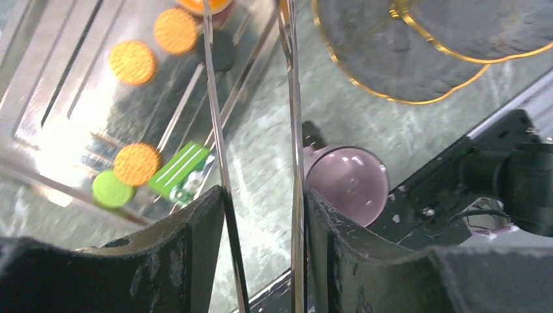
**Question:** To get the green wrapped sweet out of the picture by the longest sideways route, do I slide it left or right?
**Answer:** right

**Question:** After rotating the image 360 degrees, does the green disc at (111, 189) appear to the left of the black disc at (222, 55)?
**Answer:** yes

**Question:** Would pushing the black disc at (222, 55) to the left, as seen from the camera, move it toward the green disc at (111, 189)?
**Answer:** yes

